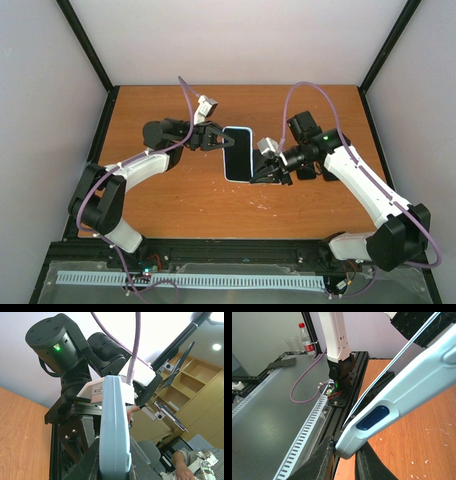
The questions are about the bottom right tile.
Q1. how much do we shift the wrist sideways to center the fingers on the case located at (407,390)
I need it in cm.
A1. 2.2 centimeters to the right.

